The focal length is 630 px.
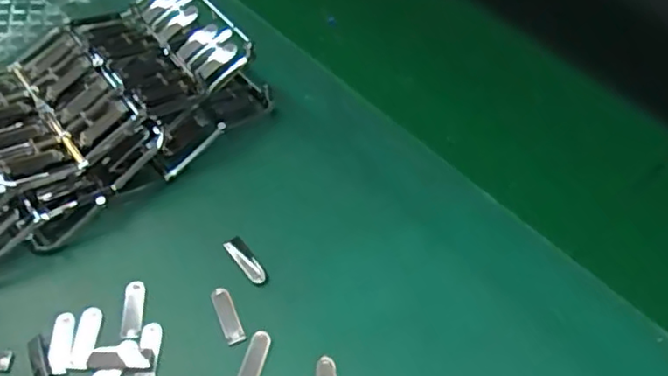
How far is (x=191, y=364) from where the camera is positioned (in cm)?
28.0

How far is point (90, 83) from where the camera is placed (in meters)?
0.332

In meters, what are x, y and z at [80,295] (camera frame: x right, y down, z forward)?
(-0.118, 0.050, 0.293)

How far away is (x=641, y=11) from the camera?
136.3 cm

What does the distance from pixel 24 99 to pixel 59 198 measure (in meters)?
0.060

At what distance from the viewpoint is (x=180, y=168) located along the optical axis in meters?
0.332

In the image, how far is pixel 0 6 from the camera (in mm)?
400

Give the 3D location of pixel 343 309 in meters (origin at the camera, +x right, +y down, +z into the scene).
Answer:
(0.004, 0.057, 0.297)

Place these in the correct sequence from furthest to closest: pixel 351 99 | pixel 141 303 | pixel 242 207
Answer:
pixel 351 99, pixel 242 207, pixel 141 303

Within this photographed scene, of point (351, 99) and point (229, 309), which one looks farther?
point (351, 99)

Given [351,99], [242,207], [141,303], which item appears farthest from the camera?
[351,99]

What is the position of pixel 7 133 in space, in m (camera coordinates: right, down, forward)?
(-0.162, -0.027, 0.312)

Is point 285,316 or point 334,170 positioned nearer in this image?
point 285,316

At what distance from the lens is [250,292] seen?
0.301 metres

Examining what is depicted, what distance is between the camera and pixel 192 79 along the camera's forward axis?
0.339 meters

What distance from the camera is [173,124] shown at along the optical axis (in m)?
0.342

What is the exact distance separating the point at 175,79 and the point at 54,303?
0.129 meters

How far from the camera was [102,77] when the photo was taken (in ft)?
1.095

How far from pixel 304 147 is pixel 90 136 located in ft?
0.370

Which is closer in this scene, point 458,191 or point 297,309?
point 297,309

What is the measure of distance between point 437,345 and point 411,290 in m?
0.029

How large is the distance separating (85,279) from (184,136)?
9.1 centimetres

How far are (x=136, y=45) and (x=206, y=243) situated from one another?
12.0cm
